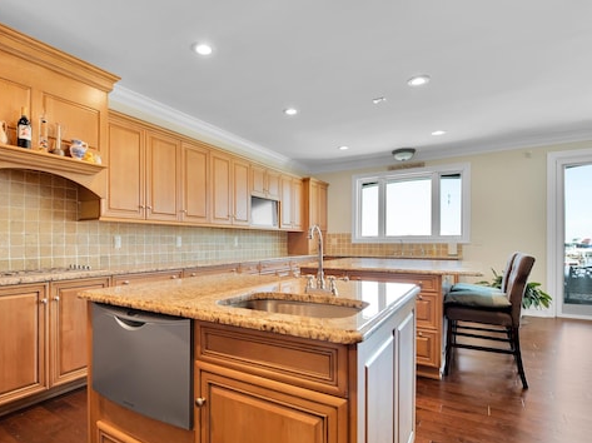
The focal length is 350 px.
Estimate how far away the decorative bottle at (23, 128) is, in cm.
218.9
